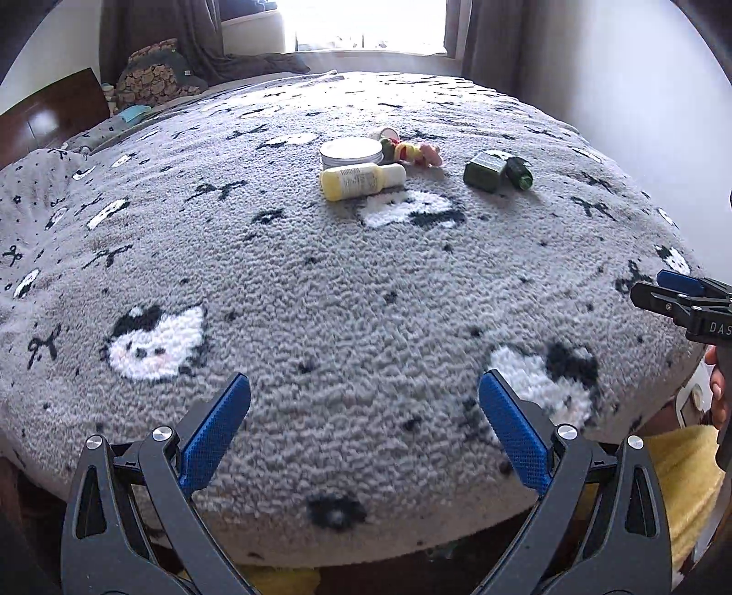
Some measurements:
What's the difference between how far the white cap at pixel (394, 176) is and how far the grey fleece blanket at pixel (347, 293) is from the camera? About 3.1 inches.
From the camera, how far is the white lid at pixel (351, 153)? About 10.5 inches.
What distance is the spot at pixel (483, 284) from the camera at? About 7.3 inches.
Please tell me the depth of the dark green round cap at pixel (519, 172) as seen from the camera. About 10.8 inches.
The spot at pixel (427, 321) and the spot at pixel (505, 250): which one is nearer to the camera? The spot at pixel (427, 321).
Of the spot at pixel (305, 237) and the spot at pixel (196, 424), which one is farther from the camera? The spot at pixel (305, 237).
